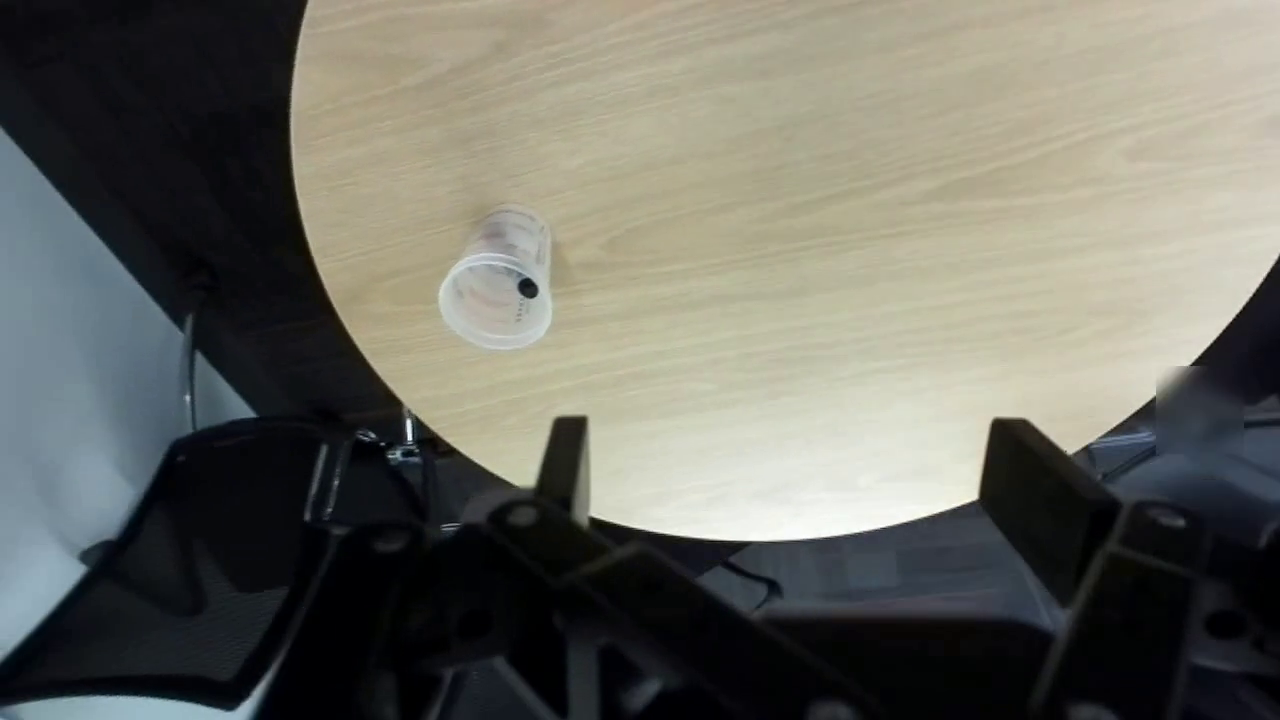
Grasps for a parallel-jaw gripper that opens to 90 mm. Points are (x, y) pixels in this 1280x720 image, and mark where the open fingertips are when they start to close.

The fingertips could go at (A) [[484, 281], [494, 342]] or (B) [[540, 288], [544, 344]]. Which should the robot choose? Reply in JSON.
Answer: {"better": "A", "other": "finger_hits_object"}

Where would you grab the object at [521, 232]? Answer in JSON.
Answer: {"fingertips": [[442, 261], [550, 272]]}

